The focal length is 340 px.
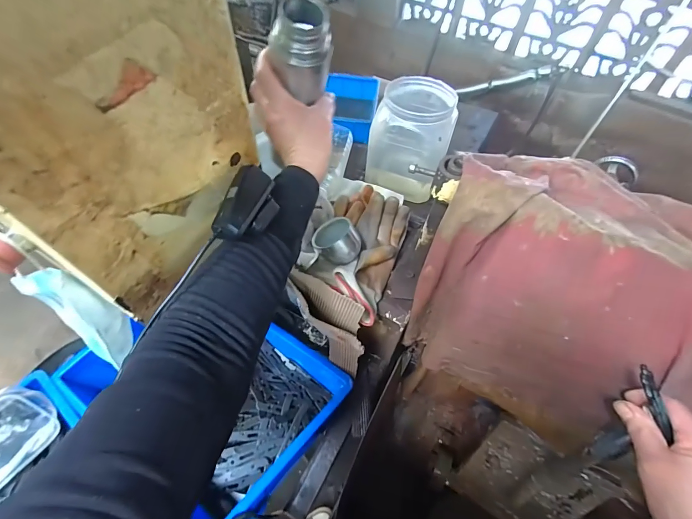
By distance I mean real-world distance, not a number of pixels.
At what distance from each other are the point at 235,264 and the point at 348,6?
8.267ft

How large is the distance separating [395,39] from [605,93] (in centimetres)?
123.5

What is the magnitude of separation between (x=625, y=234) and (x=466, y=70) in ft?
6.77

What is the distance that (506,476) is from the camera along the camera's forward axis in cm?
49.1

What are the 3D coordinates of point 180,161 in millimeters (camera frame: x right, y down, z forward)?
(-136, -81, 281)

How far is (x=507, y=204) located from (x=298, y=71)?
0.27m

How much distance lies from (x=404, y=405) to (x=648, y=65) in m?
2.02

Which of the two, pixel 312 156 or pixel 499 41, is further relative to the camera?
pixel 499 41

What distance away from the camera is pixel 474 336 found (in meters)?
0.40

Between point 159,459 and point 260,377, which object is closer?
point 159,459

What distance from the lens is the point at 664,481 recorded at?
0.895ft

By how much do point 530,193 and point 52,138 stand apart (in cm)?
40.5

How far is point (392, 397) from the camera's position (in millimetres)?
591

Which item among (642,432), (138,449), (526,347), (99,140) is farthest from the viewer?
(526,347)

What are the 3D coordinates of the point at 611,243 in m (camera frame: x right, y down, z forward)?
(0.270, -0.017, 0.348)

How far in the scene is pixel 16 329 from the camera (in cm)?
151.8

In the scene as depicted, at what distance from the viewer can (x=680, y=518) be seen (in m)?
0.26

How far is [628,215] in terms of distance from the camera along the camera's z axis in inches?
16.10

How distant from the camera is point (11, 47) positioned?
0.16 meters

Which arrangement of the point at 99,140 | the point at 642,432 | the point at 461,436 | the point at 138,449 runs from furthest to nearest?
the point at 461,436, the point at 642,432, the point at 99,140, the point at 138,449

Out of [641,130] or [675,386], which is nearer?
[675,386]

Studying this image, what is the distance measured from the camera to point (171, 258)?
327mm

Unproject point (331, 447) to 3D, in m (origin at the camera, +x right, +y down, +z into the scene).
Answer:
(-0.025, 0.317, 0.574)
